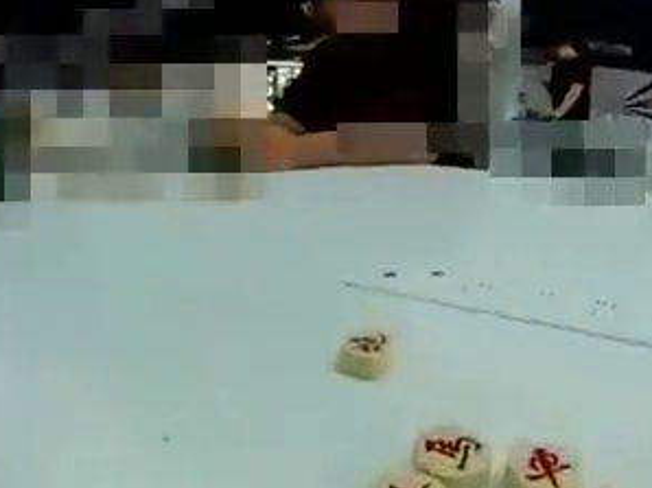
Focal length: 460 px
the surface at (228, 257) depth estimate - 385 mm
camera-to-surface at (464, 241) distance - 386 mm
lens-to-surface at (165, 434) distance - 167 mm
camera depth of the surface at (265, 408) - 182 mm
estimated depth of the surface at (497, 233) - 409 mm
